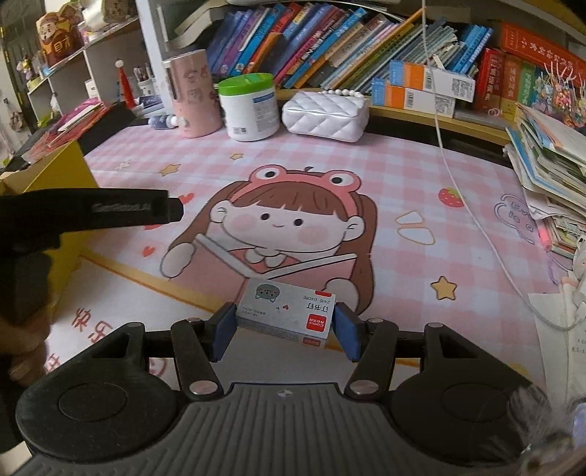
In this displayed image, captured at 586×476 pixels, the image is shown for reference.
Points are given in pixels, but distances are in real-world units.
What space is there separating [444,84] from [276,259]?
38.2 cm

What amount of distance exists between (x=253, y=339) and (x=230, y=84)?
37.6cm

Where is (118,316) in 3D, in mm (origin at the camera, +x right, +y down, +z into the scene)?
(-156, 70, 219)

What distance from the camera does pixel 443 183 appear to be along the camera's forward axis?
305 millimetres

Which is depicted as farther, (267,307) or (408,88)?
(408,88)

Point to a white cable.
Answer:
(462,197)

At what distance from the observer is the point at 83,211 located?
0.106 metres

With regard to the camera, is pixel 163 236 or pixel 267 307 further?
pixel 163 236

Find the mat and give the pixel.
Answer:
(385, 175)

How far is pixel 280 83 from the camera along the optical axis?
0.495 metres

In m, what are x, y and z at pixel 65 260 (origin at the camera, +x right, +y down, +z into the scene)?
(-0.266, 0.021, 0.257)

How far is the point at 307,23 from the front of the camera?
0.384 m

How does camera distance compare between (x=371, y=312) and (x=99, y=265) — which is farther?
(x=99, y=265)

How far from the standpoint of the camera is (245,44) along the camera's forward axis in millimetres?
452

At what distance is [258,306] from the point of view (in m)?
0.130

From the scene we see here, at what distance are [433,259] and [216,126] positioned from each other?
1.415 ft

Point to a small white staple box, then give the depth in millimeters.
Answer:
(285, 308), 129 millimeters

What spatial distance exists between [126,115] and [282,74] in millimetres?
478

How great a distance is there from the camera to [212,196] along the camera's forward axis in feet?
1.081

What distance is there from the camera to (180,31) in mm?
435
